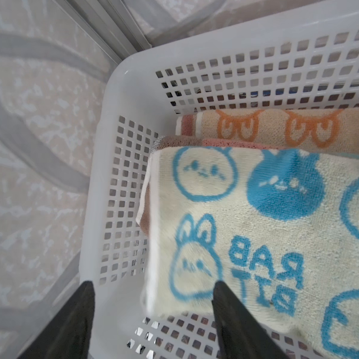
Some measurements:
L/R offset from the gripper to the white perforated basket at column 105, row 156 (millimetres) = left: 47
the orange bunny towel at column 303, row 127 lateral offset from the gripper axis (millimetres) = right: 131
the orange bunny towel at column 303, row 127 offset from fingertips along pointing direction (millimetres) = 111
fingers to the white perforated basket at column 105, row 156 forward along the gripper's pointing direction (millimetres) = 130
